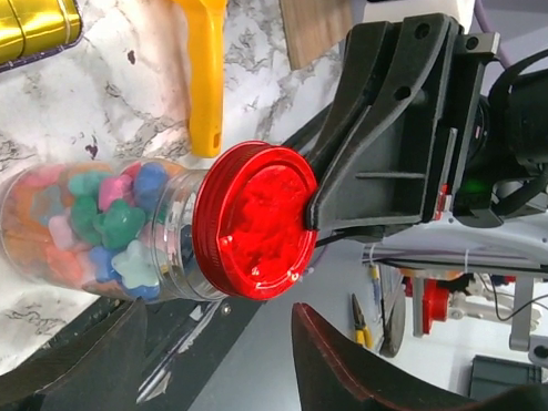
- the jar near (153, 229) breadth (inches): 2.7
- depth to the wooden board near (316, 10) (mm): 555
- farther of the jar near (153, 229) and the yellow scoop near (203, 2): yellow scoop
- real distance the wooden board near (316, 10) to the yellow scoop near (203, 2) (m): 0.302
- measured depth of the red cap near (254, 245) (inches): 6.7
